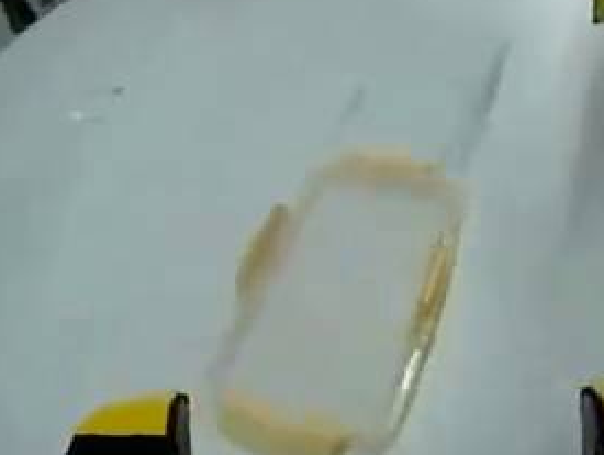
Prompt: Looking at this photo, is the point at (370,379) or the point at (132,89) farther from where the picture was taken?
Response: point at (132,89)

Prompt: Is the point at (73,407) further back in the scene than the point at (42,89)?
Response: no

Prompt: Nearer to camera: the point at (214,427), or the point at (225,256)?
Response: point at (214,427)

Prompt: Give the depth of the point at (203,71) relative to the camera. Report lengths in cm. Roughly is fine.
Response: 48

Prompt: How far do you reckon the point at (214,427) is from the point at (203,71) (cm)? Roughly is fine.
Response: 37

